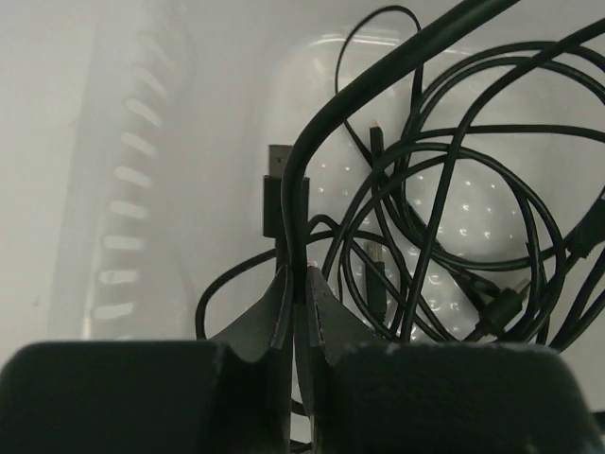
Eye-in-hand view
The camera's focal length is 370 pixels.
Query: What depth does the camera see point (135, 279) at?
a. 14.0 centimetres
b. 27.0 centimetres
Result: b.
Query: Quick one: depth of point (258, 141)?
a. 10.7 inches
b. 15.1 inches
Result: a.
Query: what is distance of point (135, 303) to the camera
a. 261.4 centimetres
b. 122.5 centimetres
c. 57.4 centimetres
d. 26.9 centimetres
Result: d.
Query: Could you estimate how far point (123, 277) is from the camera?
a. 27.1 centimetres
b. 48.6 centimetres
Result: a.
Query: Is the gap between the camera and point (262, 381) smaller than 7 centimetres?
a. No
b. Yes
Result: b.
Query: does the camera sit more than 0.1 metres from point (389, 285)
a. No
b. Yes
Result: b.
